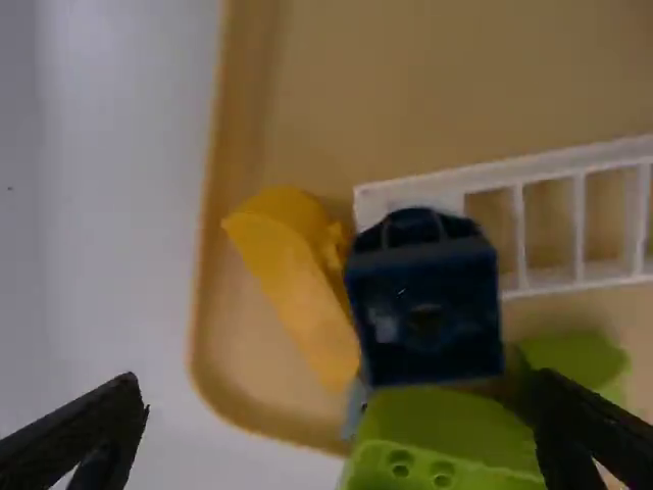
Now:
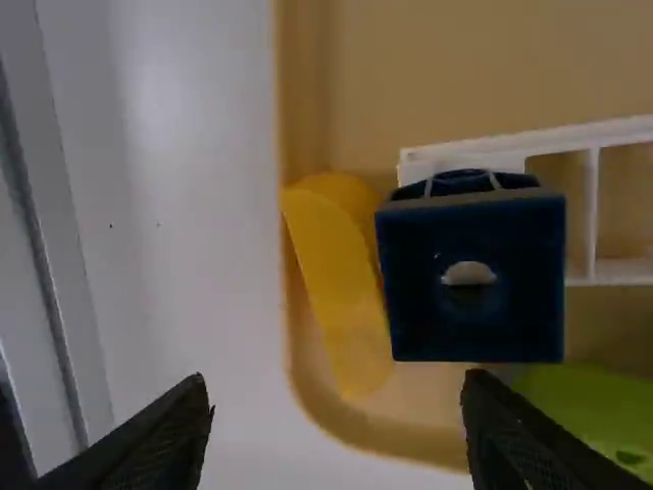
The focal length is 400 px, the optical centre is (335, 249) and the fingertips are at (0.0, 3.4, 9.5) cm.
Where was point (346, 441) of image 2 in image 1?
[236, 424]
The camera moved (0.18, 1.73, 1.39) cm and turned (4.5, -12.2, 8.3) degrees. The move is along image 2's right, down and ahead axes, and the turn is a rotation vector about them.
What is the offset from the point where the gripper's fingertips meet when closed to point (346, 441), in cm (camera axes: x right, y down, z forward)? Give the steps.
Same point in image 1: (236, 424)
Lens distortion: small
Corrected for the turn = (236, 424) rotated by (-4.5, 12.2, -8.3) degrees = (349, 465)
Disparity in y = 465 - 441 = 24 px
Pixels from centre = 465 - 249 = 216 px
Depth = (focal length * move down - pixels from centre * move ahead) / disparity = (400 * 1.73 - 216 * 1.39) / 24 = (692 - 300.24) / 24 = 391.76 / 24 = 16.3 cm
Right of the camera = (x - centre x) * depth / focal length = (346 - 335) * 16.3 / 400 = 0.4 cm
Down from the camera = (y - centre y) * depth / focal length = (441 - 249) * 16.3 / 400 = 7.8 cm
From the fingertips = (right, down, depth) - fingertips = (0.4, 7.8, 16.3) - (0.0, 3.4, 9.5) = (0.4, 4.4, 6.8) cm
Is that point where the fingertips would close? no
